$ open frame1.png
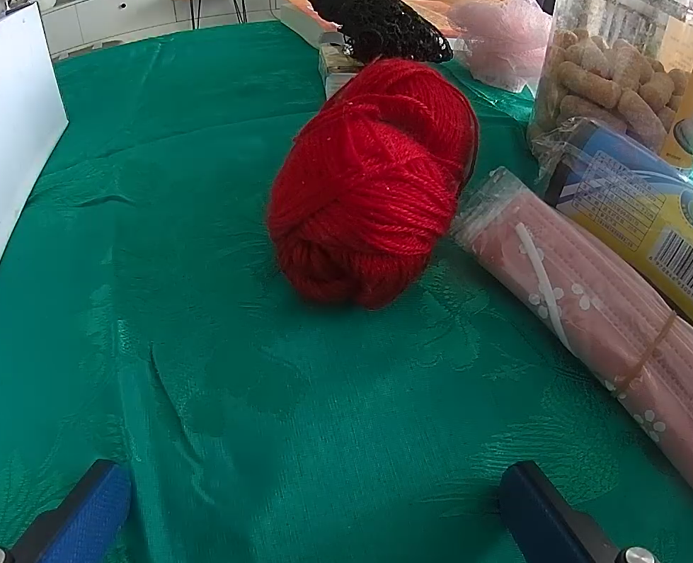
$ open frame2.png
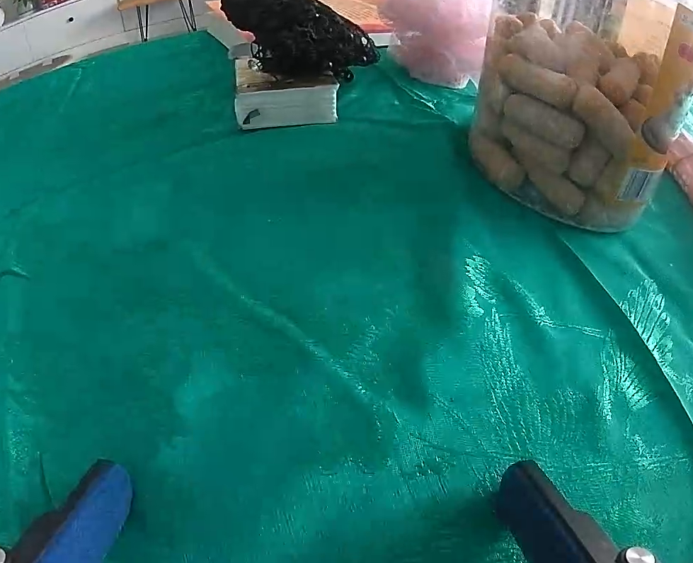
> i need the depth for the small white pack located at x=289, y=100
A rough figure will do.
About 228 millimeters.
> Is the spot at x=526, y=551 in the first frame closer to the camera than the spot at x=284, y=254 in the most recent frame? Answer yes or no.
Yes.
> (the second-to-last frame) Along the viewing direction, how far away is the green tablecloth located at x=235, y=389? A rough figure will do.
About 126 millimeters.
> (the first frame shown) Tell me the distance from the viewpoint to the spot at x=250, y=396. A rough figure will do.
About 125 millimeters.
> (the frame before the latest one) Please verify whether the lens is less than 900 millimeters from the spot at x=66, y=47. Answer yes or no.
No.
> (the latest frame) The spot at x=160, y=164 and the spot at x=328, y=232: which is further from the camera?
The spot at x=160, y=164.
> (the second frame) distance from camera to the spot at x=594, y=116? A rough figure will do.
About 156 millimeters.
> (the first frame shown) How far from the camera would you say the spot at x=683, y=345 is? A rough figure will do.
About 126 millimeters.
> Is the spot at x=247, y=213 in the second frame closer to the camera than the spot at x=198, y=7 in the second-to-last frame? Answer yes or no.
Yes.
